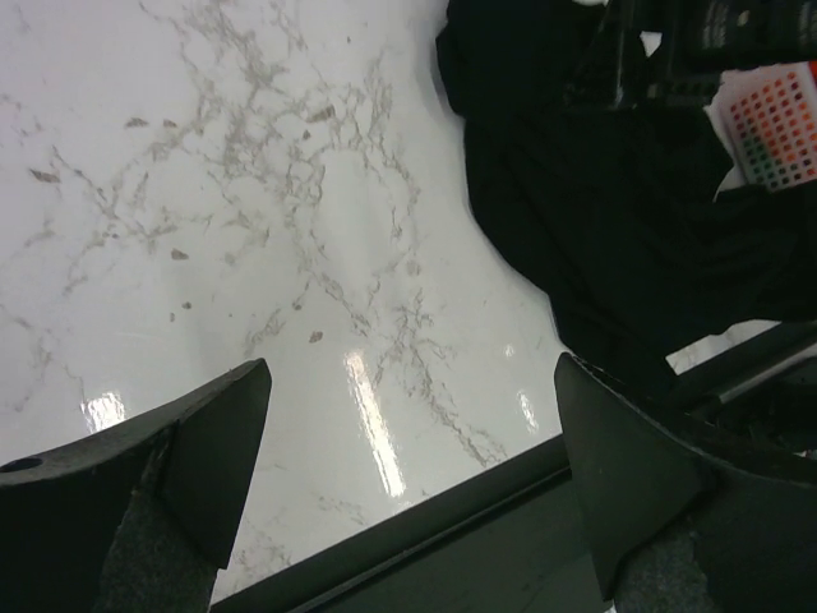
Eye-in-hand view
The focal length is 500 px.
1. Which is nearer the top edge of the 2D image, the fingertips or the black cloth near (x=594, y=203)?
the black cloth near (x=594, y=203)
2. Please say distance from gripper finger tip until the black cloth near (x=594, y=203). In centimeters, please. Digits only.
35.1
